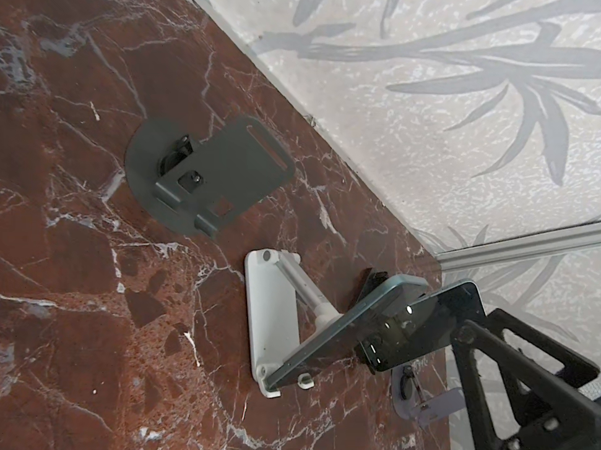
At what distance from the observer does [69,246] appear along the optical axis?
0.262m

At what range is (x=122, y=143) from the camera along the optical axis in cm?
30.9

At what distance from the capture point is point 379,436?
20.24 inches

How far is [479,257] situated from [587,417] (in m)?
0.713

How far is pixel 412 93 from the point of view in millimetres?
534

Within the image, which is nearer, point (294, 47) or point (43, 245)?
point (43, 245)

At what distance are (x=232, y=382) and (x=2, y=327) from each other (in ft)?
0.555

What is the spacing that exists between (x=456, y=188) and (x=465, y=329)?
0.510m

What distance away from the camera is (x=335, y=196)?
54.4 centimetres

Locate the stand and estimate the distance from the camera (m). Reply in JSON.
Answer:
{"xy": [267, 315], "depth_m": 0.378}

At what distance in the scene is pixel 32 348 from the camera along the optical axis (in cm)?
23.2

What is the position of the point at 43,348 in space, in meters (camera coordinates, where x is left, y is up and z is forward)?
(0.143, -0.065, 0.236)

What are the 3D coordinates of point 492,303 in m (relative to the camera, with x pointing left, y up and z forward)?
(-0.395, -0.152, 0.823)

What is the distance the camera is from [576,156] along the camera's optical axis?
1.989 ft

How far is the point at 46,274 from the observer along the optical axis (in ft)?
0.812

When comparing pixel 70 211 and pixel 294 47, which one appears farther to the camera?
pixel 294 47

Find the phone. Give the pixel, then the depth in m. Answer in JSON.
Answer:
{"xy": [341, 335], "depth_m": 0.324}

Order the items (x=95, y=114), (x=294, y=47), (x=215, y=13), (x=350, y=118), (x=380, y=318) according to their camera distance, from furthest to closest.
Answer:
1. (x=350, y=118)
2. (x=294, y=47)
3. (x=215, y=13)
4. (x=380, y=318)
5. (x=95, y=114)

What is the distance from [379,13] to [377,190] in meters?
0.310
